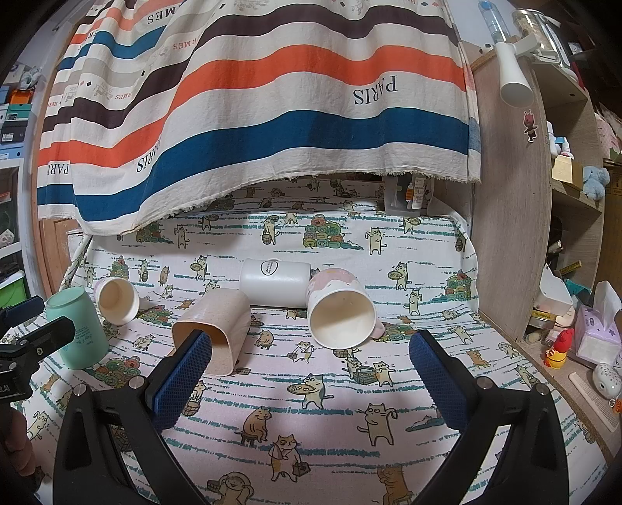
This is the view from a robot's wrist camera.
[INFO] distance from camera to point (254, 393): 207 millimeters
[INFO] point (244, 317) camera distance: 281 millimeters
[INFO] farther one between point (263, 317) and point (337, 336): Point (263, 317)
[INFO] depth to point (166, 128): 316 millimeters
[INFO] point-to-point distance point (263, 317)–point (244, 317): 86 millimeters
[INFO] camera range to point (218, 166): 340 millimeters
